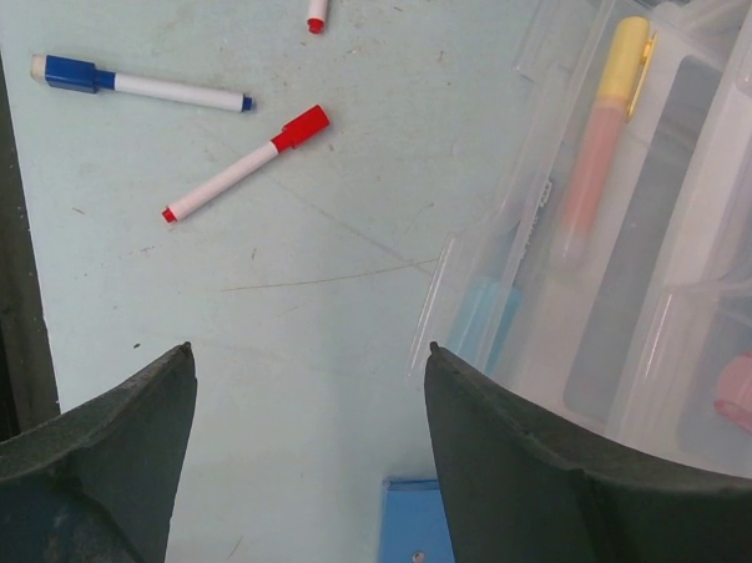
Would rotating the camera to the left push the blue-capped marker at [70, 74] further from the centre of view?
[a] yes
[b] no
b
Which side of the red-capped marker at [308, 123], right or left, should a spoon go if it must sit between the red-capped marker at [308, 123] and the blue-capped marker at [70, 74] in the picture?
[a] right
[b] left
b
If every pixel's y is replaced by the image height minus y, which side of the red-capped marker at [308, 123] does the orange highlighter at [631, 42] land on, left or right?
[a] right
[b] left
a
